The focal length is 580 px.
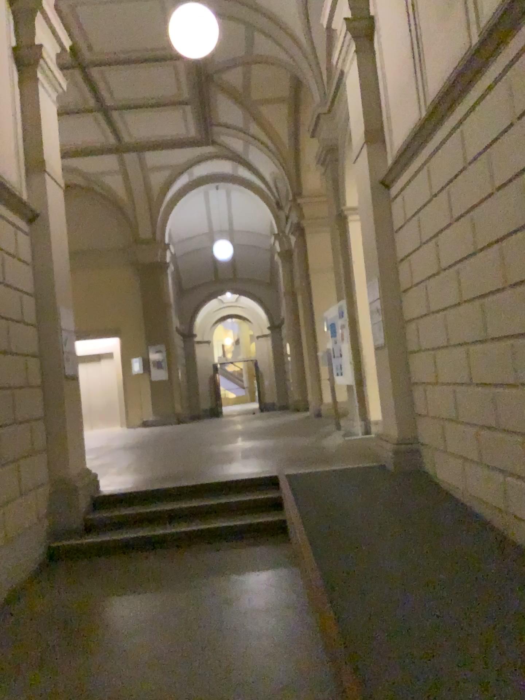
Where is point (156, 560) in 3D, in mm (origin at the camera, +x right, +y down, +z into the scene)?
(-802, 1659, 4441)

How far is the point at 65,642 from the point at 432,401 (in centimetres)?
330

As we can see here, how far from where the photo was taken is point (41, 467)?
4809 millimetres

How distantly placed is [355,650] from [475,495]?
1868mm

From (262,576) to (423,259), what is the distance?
9.06ft

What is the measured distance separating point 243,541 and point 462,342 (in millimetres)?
2307

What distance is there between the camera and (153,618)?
3369 millimetres

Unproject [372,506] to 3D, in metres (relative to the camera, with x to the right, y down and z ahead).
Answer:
(0.82, 1.21, 4.32)

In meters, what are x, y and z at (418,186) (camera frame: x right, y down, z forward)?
(1.28, -1.28, 4.77)

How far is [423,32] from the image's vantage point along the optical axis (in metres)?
4.40

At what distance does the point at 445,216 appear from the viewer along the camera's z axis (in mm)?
4234

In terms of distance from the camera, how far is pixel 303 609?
3.25 meters

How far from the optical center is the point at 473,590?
9.52 ft

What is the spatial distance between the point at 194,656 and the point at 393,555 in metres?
1.27

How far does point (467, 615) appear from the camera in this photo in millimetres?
2682

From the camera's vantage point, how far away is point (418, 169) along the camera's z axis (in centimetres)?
473

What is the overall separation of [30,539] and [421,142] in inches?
170

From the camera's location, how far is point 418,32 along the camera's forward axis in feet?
14.7
